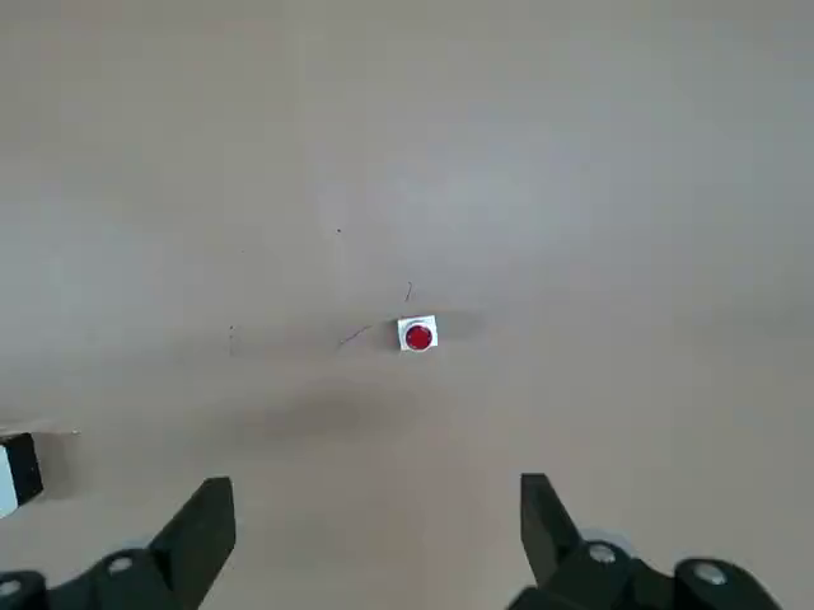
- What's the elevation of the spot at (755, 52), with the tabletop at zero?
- Roughly 0.000 metres
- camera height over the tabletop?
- Roughly 0.528 metres
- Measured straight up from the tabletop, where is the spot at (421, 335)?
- Roughly 0.074 metres
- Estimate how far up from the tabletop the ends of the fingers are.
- Roughly 0.378 metres
